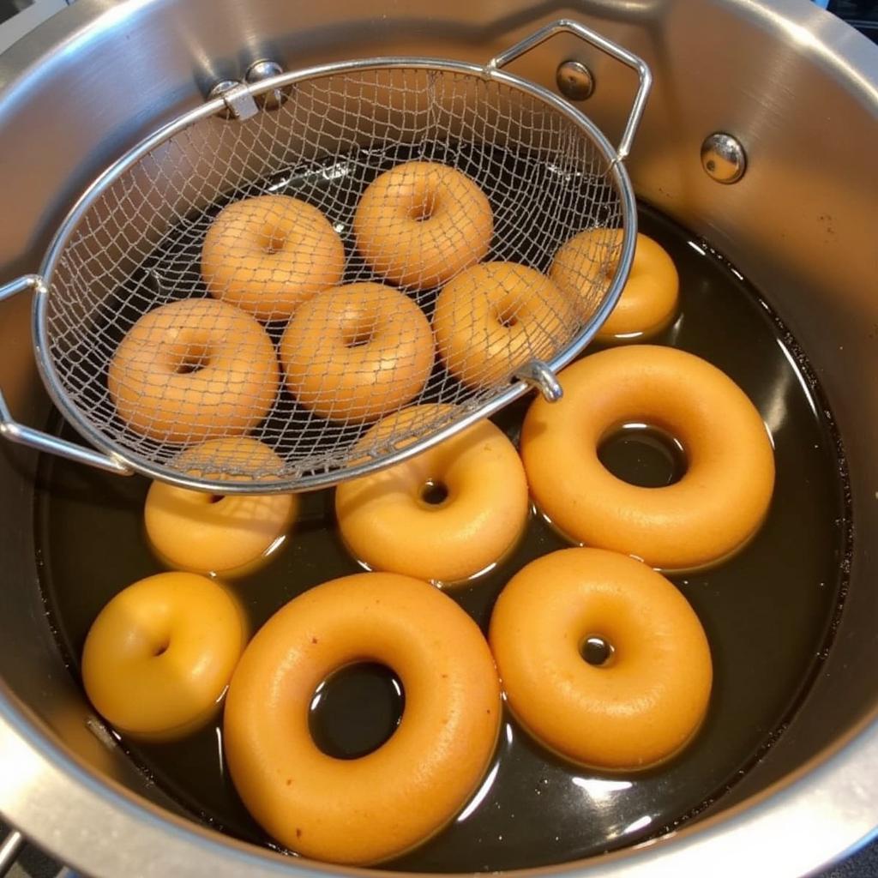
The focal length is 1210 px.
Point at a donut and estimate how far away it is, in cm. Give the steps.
Position in the image: (413, 750)
Edge pixels: (290, 847), (437, 589)
Size in the image = √((437 - 290)² + (847 - 589)²) = 297 px
Actual size ≈ 9.4 cm
Depth = focal length · actual size / size in the image = 1210 · 9.4 / 297 = 38.3 cm
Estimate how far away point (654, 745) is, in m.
0.384
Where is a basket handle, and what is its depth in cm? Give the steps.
Position in the image: (599, 45)
Edge pixels: (532, 34), (646, 103)
Size in the image = √((646 - 532)² + (103 - 34)²) = 133 px
Actual size ≈ 4.7 cm
Depth = focal length · actual size / size in the image = 1210 · 4.7 / 133 = 42.8 cm
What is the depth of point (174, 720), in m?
0.394
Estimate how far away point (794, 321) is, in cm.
47.1
